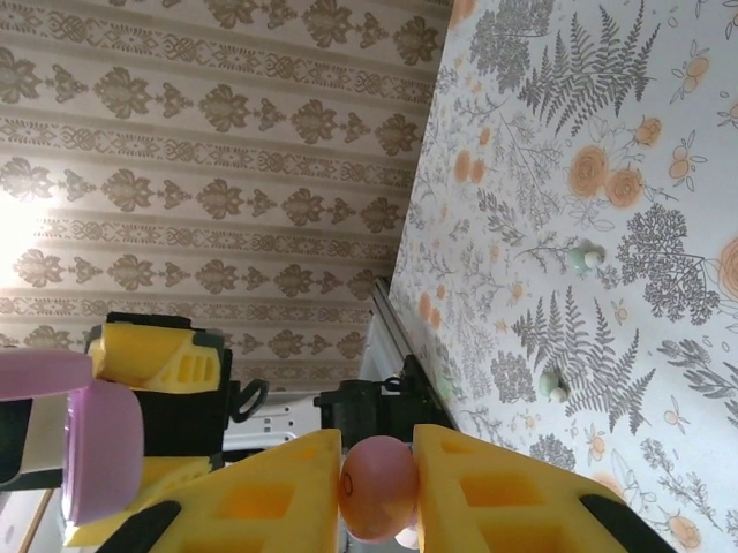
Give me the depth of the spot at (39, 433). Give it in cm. Roughly 20.8 cm.
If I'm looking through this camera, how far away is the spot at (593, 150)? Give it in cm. Roughly 35.2 cm.
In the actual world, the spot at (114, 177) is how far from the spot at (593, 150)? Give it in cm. Roughly 65.0 cm.
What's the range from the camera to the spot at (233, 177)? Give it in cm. Roughly 71.5 cm.
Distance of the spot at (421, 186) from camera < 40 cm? Nope.
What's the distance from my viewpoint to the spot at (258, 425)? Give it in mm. Roughly 541 mm.
